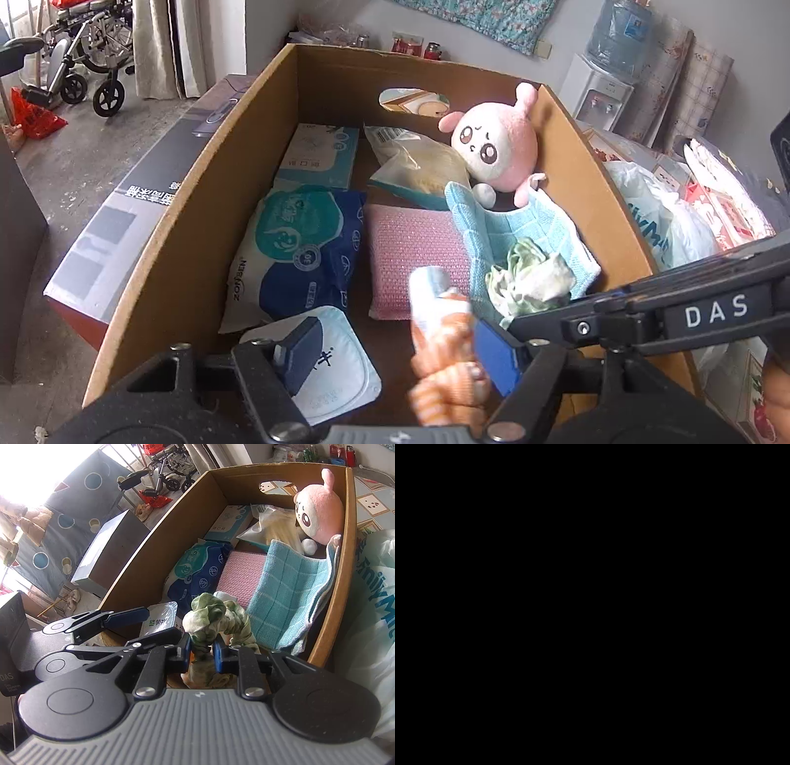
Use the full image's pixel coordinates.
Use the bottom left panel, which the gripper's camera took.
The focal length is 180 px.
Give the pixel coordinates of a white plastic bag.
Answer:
[370, 592]

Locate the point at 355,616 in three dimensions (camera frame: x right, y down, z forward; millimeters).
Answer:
(166, 23, 146)

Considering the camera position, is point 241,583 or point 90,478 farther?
point 90,478

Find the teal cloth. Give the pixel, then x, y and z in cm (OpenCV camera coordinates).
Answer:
(289,594), at (12.6, 0.0, 24.4)

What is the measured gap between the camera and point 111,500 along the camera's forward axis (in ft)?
6.361

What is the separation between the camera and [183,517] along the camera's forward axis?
0.344m

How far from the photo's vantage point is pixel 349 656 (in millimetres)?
139

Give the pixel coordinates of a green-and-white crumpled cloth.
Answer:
[212,614]

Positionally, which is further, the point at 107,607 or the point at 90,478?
the point at 90,478

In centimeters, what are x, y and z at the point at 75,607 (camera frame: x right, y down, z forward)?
(-156.3, 15.9, 193.0)

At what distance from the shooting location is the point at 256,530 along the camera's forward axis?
0.985 ft

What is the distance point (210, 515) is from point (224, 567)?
155mm

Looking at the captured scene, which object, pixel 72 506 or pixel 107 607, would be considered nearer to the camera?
pixel 107 607

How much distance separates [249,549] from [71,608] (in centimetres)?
234.7

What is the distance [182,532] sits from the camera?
1.147 feet

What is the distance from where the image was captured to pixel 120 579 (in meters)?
0.289

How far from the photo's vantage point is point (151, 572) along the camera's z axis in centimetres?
32.6

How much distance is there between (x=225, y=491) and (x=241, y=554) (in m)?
0.196

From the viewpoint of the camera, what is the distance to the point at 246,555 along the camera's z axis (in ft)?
0.977

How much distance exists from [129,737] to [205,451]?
181.8cm
